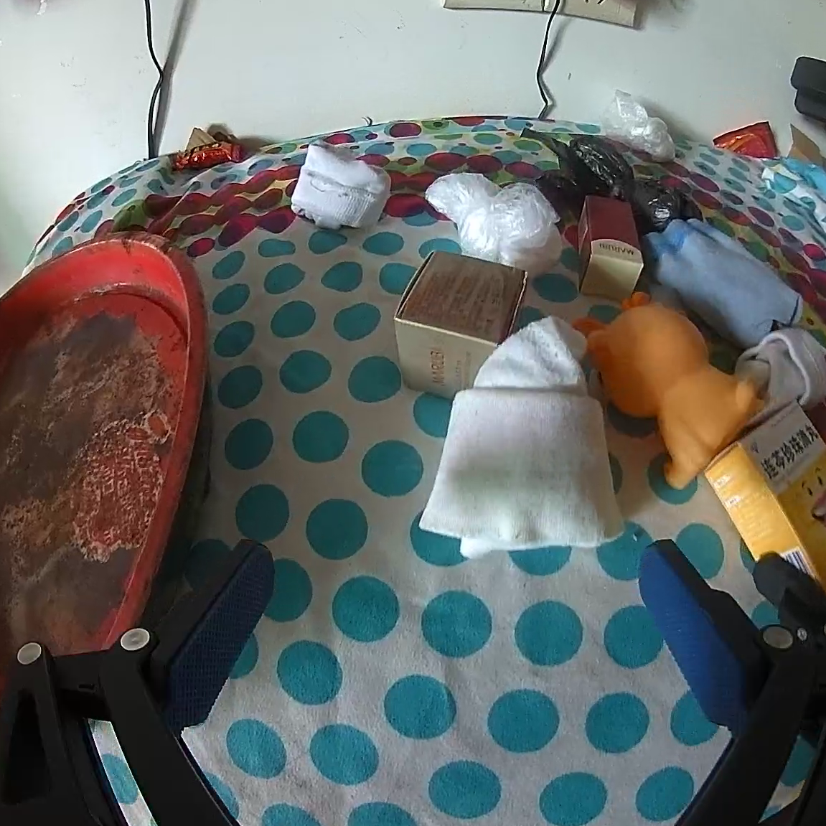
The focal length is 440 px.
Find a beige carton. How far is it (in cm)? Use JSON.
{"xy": [458, 318], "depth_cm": 16.1}
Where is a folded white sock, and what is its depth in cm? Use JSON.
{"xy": [524, 469], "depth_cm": 13.6}
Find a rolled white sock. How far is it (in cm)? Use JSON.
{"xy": [336, 188], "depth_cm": 23.1}
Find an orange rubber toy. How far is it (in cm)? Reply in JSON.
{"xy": [674, 381], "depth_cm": 15.4}
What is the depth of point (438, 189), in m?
0.224
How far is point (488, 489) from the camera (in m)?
0.136
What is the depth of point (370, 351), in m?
0.209
